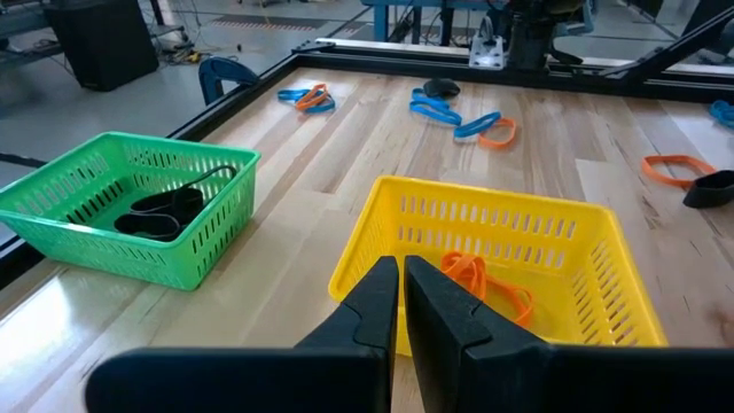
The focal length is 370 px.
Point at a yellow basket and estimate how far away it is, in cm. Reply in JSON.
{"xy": [505, 264], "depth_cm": 26.6}
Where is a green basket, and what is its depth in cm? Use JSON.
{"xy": [126, 218], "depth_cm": 27.9}
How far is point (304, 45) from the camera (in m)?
0.660
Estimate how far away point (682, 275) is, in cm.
26.1
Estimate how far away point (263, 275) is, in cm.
26.6
